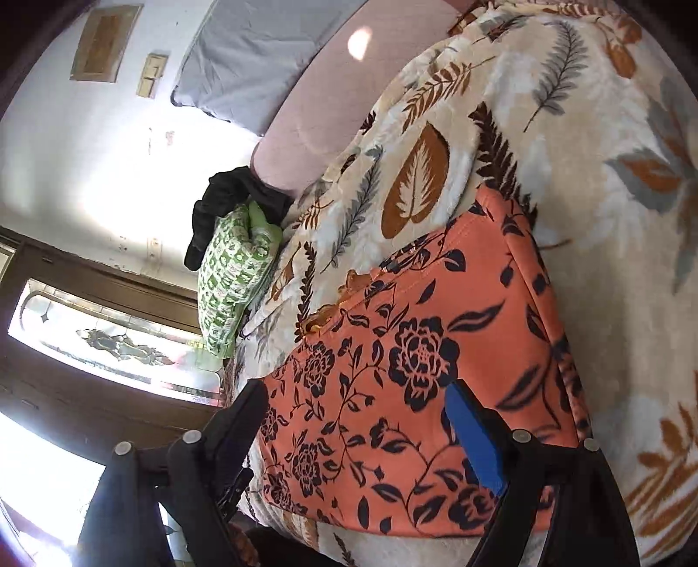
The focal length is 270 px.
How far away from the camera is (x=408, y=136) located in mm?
343

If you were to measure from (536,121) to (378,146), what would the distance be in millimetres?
295

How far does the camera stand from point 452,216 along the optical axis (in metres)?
0.251

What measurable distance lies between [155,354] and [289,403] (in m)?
1.108

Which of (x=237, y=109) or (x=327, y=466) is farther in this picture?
(x=237, y=109)

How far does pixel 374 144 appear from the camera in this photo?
1.386 ft

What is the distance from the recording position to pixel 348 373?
280 millimetres

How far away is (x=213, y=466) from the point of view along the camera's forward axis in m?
0.062

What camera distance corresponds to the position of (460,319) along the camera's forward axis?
7.14 inches

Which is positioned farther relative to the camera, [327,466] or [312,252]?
[312,252]

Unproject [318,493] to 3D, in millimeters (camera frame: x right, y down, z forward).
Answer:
(-41, 214, 254)

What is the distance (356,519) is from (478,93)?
0.493m

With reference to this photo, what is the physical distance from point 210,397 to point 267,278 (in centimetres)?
81.8

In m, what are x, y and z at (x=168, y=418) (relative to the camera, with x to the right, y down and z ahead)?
(-0.858, 0.508, 0.947)

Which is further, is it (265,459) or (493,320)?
(265,459)

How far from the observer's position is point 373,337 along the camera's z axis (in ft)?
0.851

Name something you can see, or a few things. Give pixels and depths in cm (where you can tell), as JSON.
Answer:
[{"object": "blanket", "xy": [610, 218]}, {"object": "garment", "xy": [415, 371], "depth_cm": 20.7}]

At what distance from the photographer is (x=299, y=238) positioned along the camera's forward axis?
2.035ft
